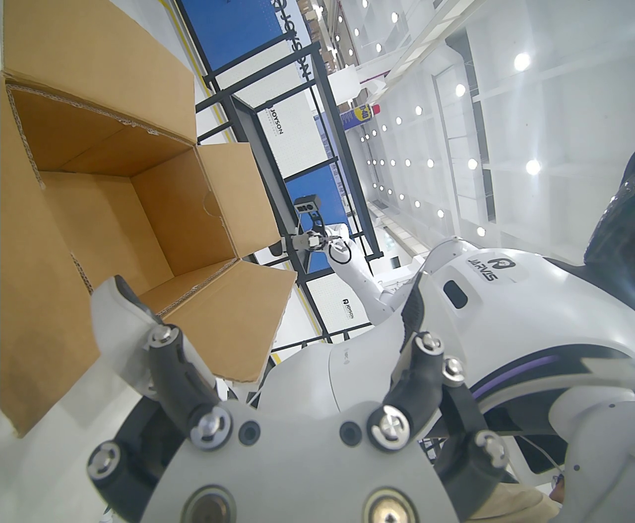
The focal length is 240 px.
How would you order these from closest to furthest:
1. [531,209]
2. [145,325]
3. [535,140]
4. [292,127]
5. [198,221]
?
[145,325], [198,221], [292,127], [535,140], [531,209]

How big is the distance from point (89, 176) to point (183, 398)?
482 mm

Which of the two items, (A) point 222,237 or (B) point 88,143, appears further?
(A) point 222,237

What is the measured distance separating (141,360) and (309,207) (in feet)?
1.931

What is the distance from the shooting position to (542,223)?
380.1 cm

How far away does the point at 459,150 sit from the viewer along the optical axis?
181.94 inches

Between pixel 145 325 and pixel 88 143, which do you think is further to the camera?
pixel 88 143

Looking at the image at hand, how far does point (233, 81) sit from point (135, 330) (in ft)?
11.474

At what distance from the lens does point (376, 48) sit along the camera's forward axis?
453.8 cm

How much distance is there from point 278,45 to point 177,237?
3.111 m

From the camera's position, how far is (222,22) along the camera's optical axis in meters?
2.380

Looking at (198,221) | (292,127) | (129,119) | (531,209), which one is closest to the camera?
(129,119)

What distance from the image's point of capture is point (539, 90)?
10.127ft

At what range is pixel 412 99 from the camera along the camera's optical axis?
197.82 inches

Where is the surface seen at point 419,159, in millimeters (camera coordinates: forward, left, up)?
(5566, -2775, 2543)

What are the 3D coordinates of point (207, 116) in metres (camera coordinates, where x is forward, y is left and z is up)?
(2.536, 1.056, 1.640)

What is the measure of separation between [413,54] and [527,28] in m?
1.730

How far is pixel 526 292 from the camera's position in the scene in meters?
0.293

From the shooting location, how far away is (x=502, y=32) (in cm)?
312.2

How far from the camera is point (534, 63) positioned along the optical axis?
2.970 metres

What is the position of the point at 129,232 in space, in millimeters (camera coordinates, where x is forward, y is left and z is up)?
(420, 315, 61)

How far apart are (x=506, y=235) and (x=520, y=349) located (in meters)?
5.665

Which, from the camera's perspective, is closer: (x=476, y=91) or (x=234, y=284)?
(x=234, y=284)
